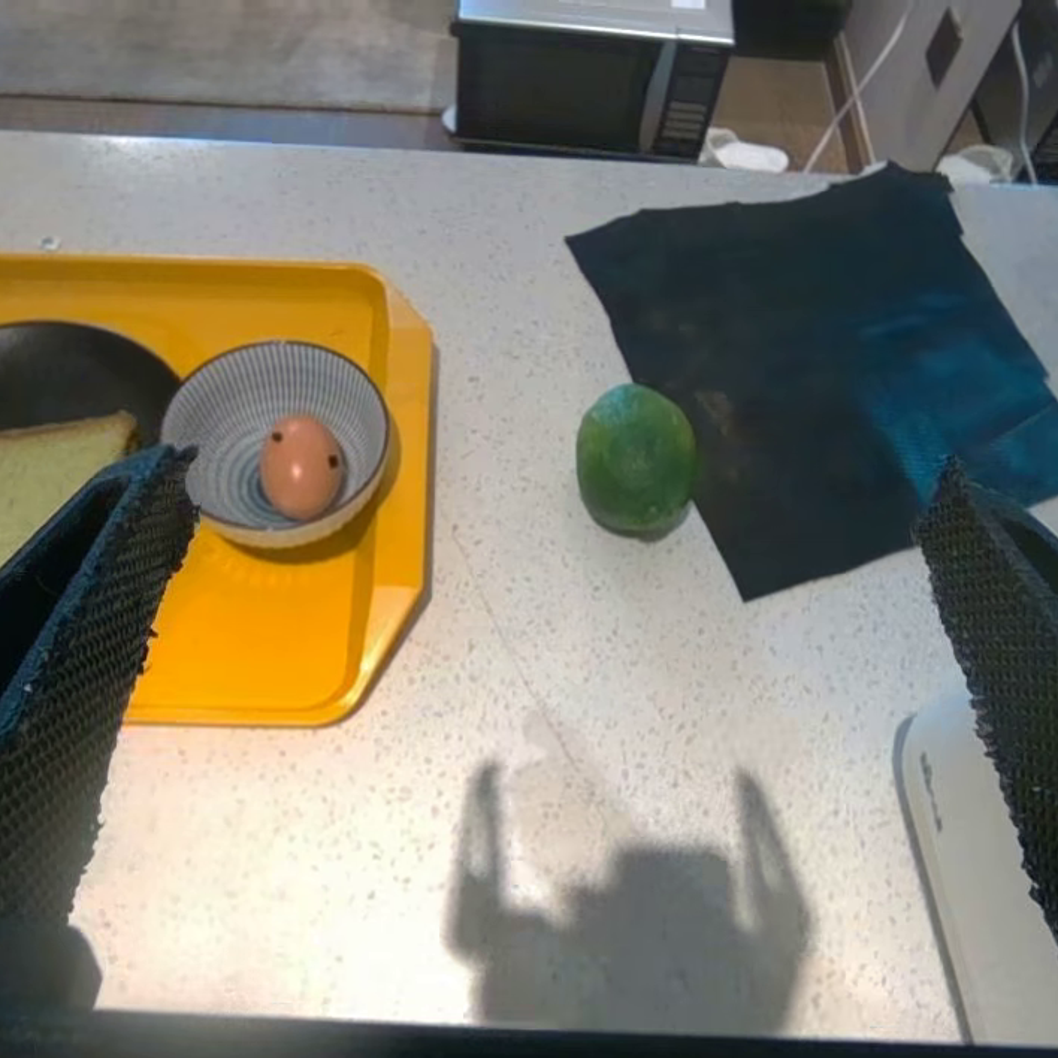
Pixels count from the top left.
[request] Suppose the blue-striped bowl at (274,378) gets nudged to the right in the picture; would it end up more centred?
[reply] yes
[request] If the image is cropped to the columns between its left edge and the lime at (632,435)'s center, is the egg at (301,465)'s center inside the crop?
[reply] yes
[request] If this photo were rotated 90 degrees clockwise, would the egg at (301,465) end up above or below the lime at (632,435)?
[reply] above
